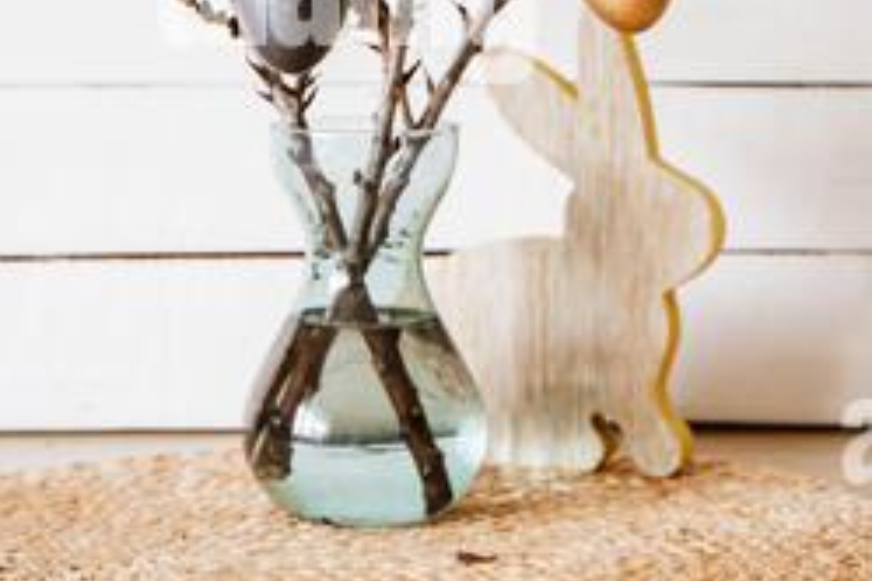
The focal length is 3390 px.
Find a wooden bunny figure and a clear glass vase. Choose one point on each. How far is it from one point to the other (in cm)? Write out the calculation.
Wooden bunny figure: at (590, 278), depth ≈ 131.7 cm
Clear glass vase: at (365, 344), depth ≈ 122.7 cm
Gap in the image plane ≈ 8.9 cm
Depth gap = 131.7 - 122.7 = 9.0 cm
Total distance = √(gap in the image plane² + depth gap²) = √(8.9² + 9.0²) = 12.7 cm
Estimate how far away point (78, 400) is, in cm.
144.8
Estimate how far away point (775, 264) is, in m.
1.444
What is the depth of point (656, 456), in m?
1.308
